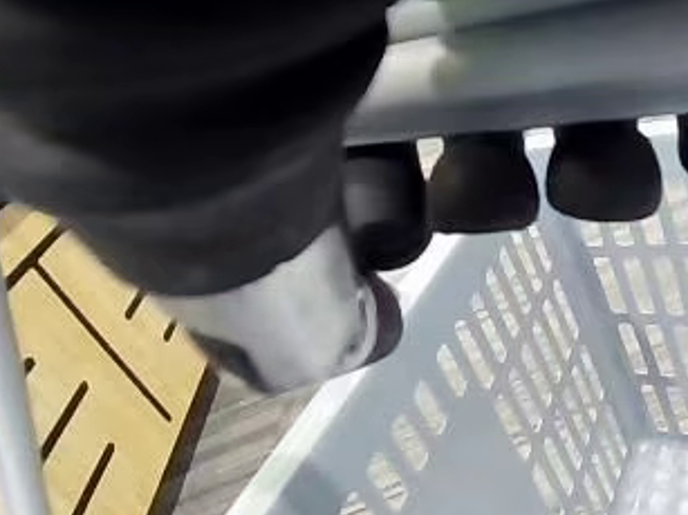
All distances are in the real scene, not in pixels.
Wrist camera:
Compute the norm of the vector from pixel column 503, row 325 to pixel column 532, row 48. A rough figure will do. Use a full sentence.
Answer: Measured point to point, pixel column 503, row 325 and pixel column 532, row 48 are 8 inches apart.
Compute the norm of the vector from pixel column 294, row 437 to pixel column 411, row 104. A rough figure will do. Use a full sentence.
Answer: Measured point to point, pixel column 294, row 437 and pixel column 411, row 104 are 5 inches apart.
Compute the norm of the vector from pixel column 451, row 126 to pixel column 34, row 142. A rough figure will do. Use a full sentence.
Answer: Measured point to point, pixel column 451, row 126 and pixel column 34, row 142 are 2 inches apart.
